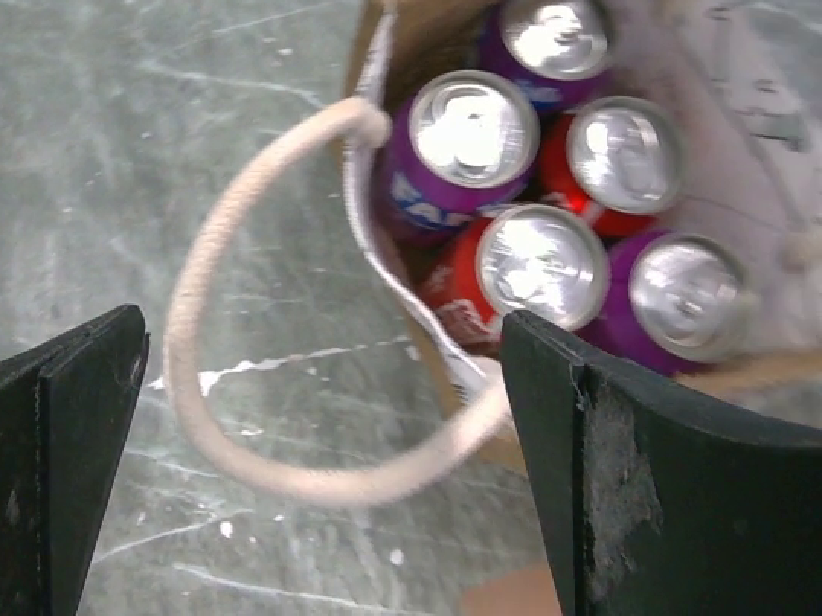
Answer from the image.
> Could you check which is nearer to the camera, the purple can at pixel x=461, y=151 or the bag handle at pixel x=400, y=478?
the bag handle
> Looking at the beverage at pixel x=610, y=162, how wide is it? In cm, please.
6.1 cm
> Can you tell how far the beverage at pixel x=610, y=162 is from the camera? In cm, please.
25.9 cm
